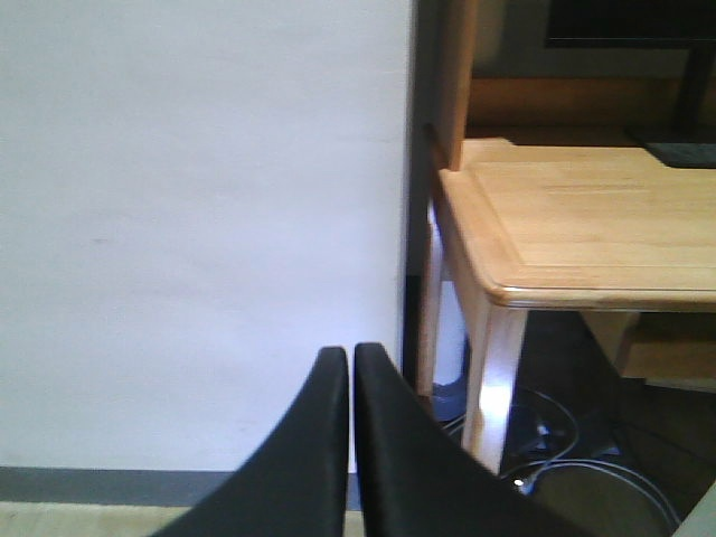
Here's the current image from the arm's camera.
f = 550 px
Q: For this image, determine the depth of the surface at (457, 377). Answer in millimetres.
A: 1294
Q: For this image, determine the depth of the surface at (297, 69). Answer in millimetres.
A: 706
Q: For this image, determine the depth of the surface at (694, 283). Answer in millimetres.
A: 522
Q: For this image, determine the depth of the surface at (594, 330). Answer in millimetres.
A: 615
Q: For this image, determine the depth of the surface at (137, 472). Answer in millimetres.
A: 1063
